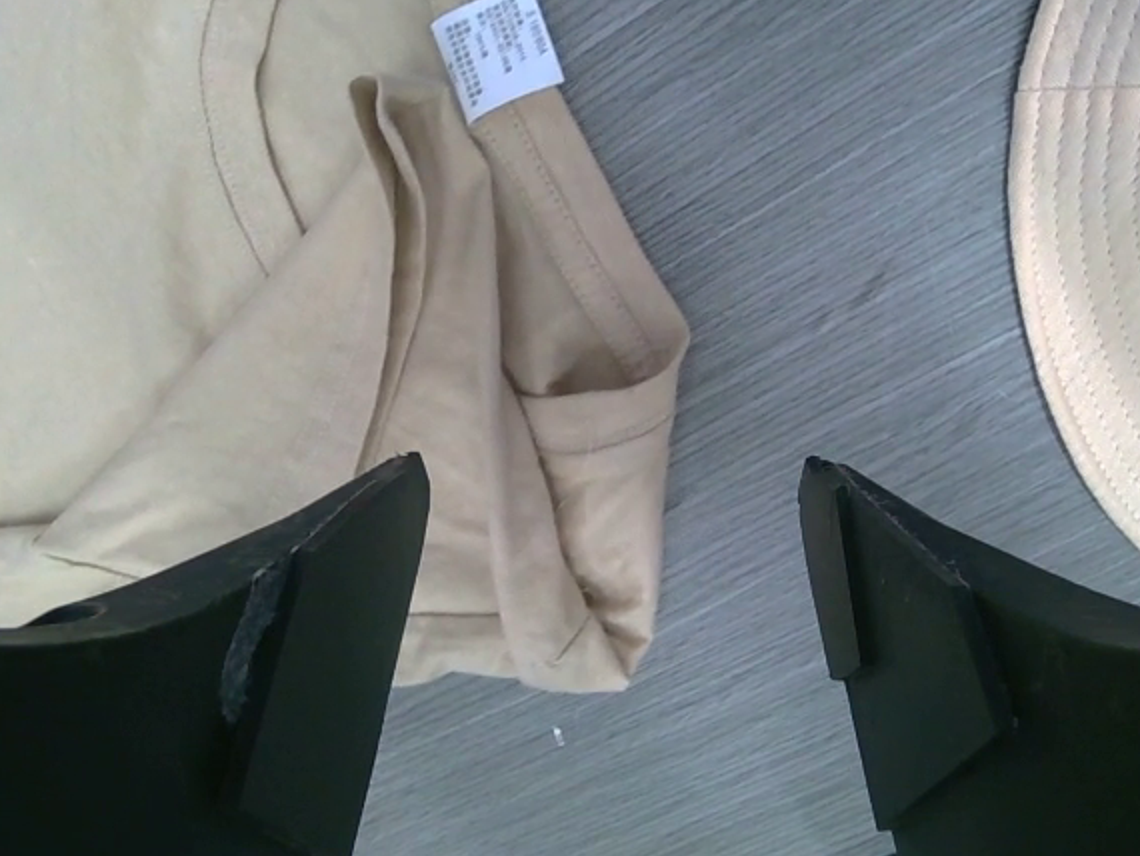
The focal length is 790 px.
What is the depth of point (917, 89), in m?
0.21
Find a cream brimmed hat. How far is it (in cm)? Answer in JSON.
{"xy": [1139, 123], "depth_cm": 19.4}
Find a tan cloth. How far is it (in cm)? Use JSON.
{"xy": [273, 279], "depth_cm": 23.9}
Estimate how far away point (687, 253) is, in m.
0.23
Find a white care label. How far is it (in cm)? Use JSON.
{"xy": [495, 43], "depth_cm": 22.0}
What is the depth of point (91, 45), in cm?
23.1
